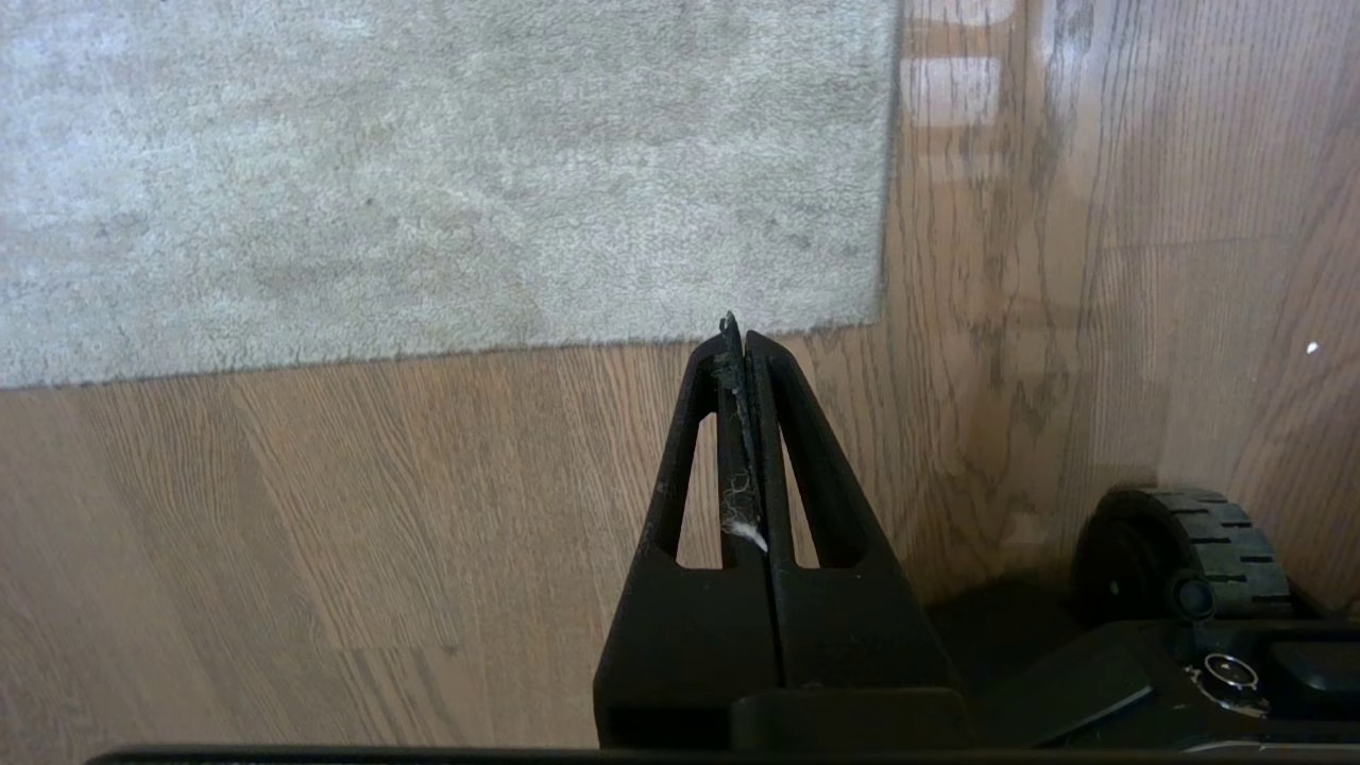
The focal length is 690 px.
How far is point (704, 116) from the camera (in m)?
0.426
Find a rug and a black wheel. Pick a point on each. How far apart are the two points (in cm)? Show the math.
Rug: at (352, 179), depth: about 45.0 cm
Black wheel: at (1173, 561), depth: about 44.7 cm
Offset across the image: about 59.2 cm
Depth offset = 45.0 - 44.7 = 0.3 cm
Distance = sqrt(offset across the image^2 + depth offset^2) = sqrt(59.2^2 + 0.3^2) = 59.2 cm
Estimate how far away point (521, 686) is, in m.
0.640
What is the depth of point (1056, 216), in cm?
45.7
